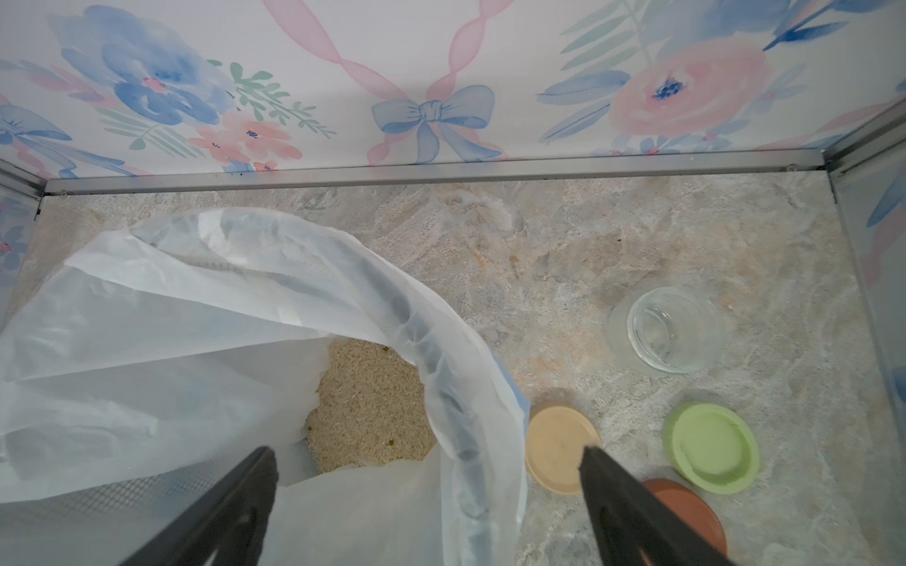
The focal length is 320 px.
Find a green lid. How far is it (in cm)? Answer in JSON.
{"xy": [709, 439], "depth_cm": 33.0}
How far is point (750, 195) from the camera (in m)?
0.394
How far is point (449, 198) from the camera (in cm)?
43.1
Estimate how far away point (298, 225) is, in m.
0.137
